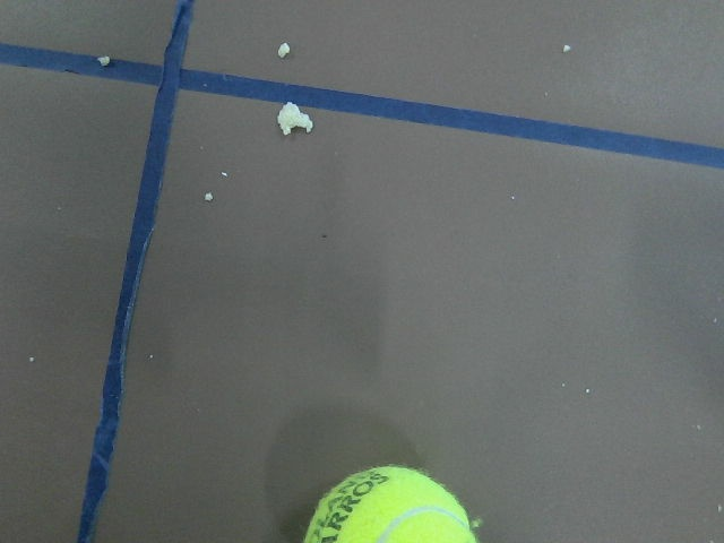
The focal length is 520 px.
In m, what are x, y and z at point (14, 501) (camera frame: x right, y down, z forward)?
(-0.160, 0.105, 0.239)

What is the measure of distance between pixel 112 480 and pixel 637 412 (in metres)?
0.245

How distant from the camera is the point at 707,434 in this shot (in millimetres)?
245

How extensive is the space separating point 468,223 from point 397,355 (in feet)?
0.234

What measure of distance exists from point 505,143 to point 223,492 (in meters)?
0.211

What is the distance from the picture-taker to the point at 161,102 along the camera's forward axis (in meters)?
0.252

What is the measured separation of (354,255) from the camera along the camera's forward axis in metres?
0.248

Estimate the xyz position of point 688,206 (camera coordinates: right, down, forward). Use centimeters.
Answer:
(15.7, -3.2, 25.1)

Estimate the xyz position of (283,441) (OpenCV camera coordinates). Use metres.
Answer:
(-0.036, 0.078, 0.243)

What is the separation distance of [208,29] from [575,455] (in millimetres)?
267

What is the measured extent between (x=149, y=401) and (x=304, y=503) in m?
0.086

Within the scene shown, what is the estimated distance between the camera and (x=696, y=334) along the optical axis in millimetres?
248

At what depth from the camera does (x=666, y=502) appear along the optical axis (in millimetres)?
243

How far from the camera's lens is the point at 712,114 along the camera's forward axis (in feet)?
0.834

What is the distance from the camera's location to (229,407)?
243mm

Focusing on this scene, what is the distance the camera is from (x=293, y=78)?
25.3cm

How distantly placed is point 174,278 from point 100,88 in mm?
99

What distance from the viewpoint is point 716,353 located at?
0.248m
